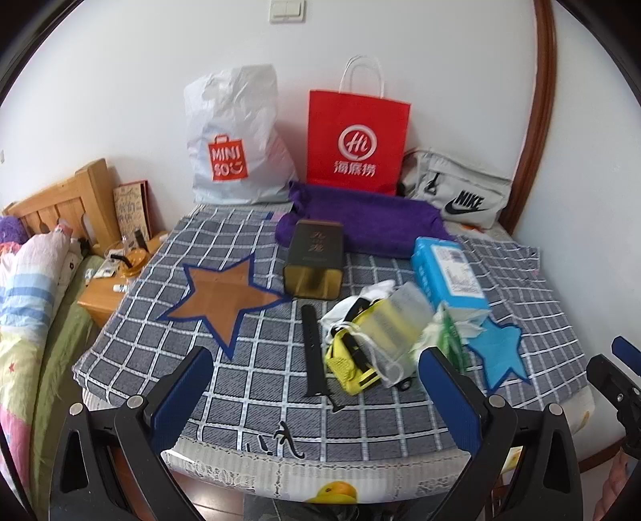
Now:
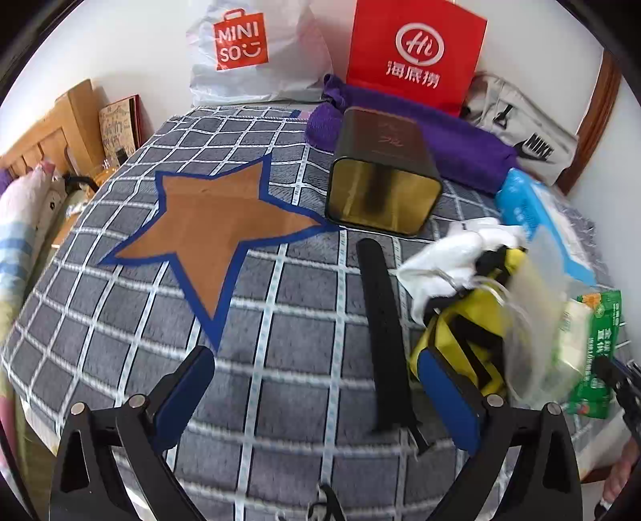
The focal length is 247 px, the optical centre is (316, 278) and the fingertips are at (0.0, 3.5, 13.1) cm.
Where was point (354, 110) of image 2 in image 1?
[300, 223]
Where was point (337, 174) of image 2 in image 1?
[287, 273]
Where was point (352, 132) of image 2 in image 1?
[294, 244]
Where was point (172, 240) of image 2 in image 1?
[202, 308]
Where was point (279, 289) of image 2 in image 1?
[260, 332]
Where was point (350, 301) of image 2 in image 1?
[295, 336]
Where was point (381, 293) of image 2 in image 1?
[312, 331]
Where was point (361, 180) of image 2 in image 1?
[305, 274]
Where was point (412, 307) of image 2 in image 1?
[326, 337]
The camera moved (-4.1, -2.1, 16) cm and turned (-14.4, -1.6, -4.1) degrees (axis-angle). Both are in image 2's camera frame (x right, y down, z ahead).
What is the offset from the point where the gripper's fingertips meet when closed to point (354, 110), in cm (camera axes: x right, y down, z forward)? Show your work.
Same point in image 1: (300, 223)
Lens distortion: too large to triangulate
Depth by eye ≈ 19.7 cm
Right of the camera ≈ 3.7 cm
Down from the camera ≈ -16.4 cm
From the fingertips = (right, down, depth) − fingertips = (3.7, -16.4, 19.7) − (0.0, 3.5, 13.1) = (3.7, -19.9, 6.6) cm
Between the fingers? no
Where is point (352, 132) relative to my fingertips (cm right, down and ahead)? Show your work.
Same point in image 1: (294, 244)
Lens distortion: too large to triangulate
Depth by eye ≈ 16.3 cm
Right of the camera ≈ 2.7 cm
Down from the camera ≈ -11.1 cm
From the fingertips = (right, down, depth) − fingertips = (2.7, -11.1, 16.3) − (0.0, 3.5, 13.1) = (2.7, -14.6, 3.2) cm
Between the fingers? no
